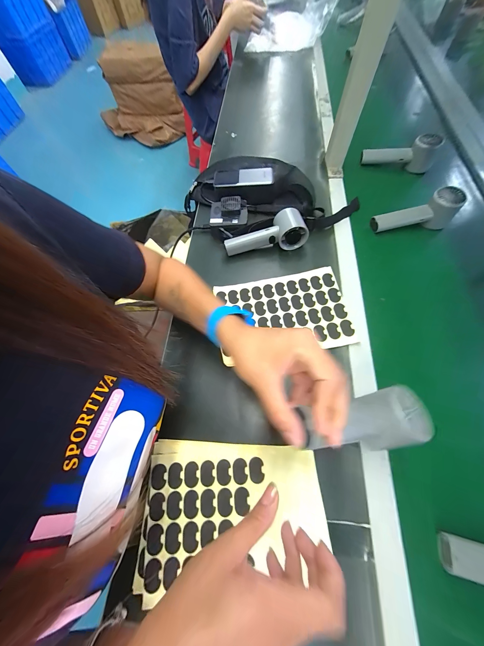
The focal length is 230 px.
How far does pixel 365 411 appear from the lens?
230 mm

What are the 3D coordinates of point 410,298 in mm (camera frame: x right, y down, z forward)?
(444, -64, 594)

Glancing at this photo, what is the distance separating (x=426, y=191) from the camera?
70.8 centimetres

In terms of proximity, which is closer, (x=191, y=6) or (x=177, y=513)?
(x=177, y=513)

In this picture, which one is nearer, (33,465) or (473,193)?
(33,465)

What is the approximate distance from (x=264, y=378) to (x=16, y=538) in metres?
0.174

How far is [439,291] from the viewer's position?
1.782 feet

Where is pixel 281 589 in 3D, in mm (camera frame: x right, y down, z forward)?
(26, 174, 148)

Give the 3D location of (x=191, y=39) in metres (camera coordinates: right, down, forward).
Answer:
(-0.167, -0.941, 0.751)

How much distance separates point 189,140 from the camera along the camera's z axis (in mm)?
1809

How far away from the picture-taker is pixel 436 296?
553 mm

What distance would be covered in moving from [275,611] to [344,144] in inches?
66.03

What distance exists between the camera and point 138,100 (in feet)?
6.035

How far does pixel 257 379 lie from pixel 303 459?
17.6 centimetres

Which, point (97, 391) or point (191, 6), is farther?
point (191, 6)

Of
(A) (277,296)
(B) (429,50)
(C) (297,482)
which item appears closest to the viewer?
(C) (297,482)

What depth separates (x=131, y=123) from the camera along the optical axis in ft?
6.362

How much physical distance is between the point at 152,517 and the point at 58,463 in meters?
0.199

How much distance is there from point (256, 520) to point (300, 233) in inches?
16.75

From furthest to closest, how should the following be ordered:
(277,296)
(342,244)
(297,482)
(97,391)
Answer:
(342,244) > (277,296) > (297,482) > (97,391)

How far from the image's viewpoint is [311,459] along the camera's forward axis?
0.284 m

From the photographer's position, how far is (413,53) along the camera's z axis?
0.825 metres

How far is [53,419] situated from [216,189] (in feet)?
1.644
